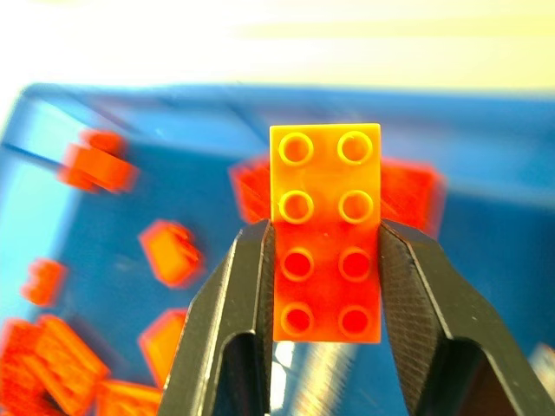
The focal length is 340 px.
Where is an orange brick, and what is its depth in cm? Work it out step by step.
Position in the image: (324, 166)
Endpoints: (324, 125), (325, 341)
Apparent size = √((325 - 324)² + (341 - 125)²) = 216 px
True size ≈ 5.9 cm
Depth = focal length × true size / apparent size = 340 × 5.9 / 216 = 9.3 cm
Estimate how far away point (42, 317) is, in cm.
22.8
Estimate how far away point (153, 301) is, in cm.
19.4
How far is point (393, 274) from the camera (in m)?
0.078
